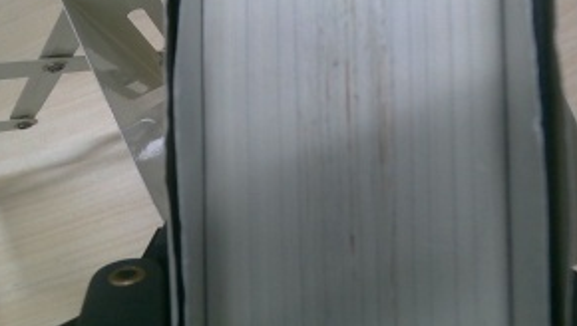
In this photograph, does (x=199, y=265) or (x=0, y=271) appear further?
(x=0, y=271)

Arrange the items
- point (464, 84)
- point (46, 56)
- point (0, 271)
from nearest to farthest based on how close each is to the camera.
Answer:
point (464, 84), point (46, 56), point (0, 271)

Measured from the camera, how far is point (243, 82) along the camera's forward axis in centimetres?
6.1

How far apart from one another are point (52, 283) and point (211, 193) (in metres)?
0.255

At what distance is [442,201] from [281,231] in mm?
22

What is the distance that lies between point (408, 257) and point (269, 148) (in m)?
0.024

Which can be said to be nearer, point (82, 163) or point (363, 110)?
point (363, 110)

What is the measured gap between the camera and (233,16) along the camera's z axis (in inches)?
2.41

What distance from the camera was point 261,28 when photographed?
61 mm

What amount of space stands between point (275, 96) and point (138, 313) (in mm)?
41

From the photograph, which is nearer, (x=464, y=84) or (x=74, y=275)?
(x=464, y=84)

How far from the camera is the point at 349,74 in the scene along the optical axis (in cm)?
6.0

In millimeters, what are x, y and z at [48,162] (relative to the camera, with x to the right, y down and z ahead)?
(-154, -1, 269)

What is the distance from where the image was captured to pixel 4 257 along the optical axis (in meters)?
0.262

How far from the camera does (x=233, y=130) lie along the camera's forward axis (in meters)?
0.061

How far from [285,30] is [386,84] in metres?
0.016

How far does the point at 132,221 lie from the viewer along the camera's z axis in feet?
0.885

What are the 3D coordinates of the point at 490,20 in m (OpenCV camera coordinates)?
(0.027, -0.019, 0.059)

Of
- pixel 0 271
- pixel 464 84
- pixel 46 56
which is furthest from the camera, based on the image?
pixel 0 271

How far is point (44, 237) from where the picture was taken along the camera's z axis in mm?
265

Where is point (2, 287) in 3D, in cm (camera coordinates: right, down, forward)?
(-18.0, 7.8, 26.1)

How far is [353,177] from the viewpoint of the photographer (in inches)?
2.36
